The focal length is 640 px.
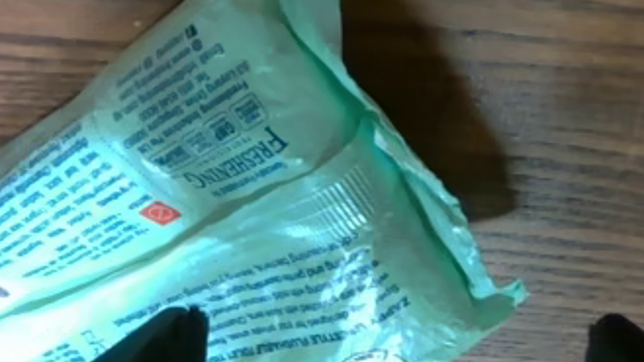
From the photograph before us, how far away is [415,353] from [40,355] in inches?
3.13

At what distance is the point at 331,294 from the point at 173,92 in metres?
0.05

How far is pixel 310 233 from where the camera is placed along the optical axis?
0.11 metres

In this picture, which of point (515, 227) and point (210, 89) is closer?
point (210, 89)

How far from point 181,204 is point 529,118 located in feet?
0.21

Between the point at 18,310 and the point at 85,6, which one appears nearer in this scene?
the point at 85,6

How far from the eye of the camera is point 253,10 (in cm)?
9.8

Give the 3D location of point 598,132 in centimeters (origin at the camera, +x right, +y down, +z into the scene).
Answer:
(5.1, -0.9, 11.3)

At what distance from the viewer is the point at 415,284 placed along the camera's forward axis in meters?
0.12

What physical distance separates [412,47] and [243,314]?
6.0 cm

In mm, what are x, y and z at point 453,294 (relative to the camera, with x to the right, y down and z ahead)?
(24, 20, 115)

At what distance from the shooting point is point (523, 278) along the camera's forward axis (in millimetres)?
138

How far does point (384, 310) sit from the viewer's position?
0.388ft

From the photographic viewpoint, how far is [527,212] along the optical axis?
4.97 inches

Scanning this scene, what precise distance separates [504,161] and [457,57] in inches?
0.96

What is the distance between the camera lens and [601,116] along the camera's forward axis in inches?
4.35

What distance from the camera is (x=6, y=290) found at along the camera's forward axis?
138mm

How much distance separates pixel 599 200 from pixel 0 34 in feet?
0.39

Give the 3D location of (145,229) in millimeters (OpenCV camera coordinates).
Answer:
(-32, 9, 123)

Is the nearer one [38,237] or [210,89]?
[210,89]

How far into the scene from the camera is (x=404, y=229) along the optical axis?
111mm
